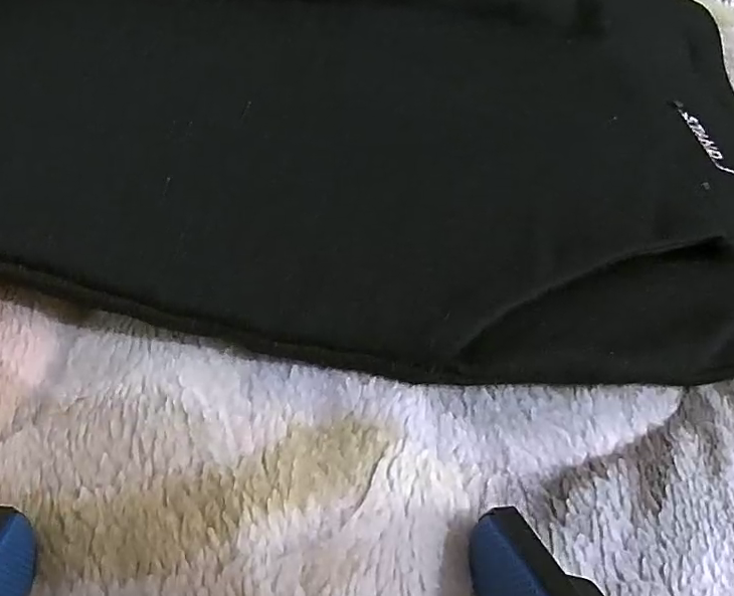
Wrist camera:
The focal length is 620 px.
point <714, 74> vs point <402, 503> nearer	point <402, 503>
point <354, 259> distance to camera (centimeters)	14.0
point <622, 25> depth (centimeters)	26.1
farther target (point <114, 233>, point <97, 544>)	point <114, 233>
